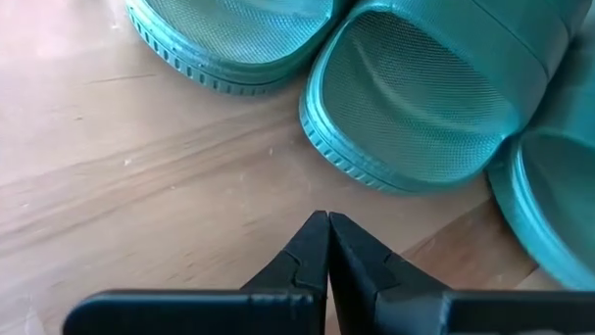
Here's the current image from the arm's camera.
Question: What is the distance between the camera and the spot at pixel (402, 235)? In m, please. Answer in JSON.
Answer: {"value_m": 0.152}

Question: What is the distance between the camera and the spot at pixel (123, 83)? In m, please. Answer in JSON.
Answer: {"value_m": 0.136}

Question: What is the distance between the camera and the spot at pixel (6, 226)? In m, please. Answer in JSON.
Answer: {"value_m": 0.109}

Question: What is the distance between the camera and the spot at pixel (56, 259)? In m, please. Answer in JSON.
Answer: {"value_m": 0.110}

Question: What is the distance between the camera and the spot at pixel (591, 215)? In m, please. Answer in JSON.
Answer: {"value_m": 0.154}

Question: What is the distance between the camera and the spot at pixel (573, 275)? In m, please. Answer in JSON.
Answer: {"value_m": 0.152}

